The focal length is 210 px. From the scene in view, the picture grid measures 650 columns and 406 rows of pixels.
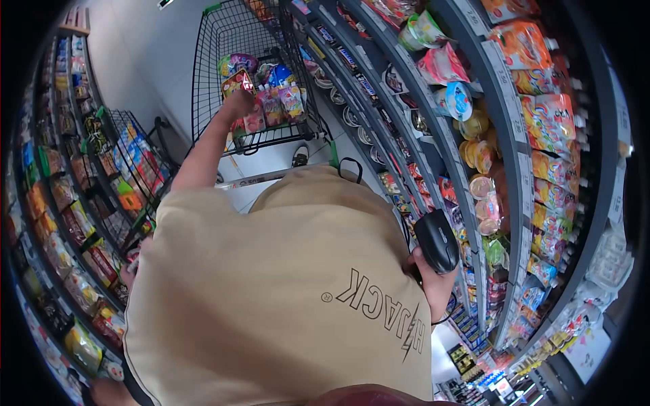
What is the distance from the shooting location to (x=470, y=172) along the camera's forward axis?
537mm

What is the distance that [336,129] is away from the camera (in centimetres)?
147.2

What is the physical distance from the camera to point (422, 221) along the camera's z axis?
0.30m

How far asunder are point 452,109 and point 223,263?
56.9 cm

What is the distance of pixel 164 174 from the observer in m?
0.90

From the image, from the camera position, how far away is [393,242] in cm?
36.6

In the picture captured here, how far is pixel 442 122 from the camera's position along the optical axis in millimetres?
484

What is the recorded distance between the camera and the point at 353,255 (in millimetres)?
262

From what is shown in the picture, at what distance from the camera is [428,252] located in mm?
289

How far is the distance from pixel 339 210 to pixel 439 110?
0.42 m

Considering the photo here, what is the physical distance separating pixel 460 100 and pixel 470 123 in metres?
0.07

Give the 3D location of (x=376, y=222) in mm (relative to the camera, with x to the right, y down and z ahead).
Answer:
(89, 31, 347)

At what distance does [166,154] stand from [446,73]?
57.27 inches

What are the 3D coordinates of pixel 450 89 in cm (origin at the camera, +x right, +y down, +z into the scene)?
(31.2, -28.4, 38.6)

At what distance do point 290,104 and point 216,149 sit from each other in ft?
1.36

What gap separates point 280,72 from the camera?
0.71 metres

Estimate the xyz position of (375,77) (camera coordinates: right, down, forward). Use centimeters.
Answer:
(18.4, -45.9, 63.4)

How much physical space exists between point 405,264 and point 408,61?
49.3cm
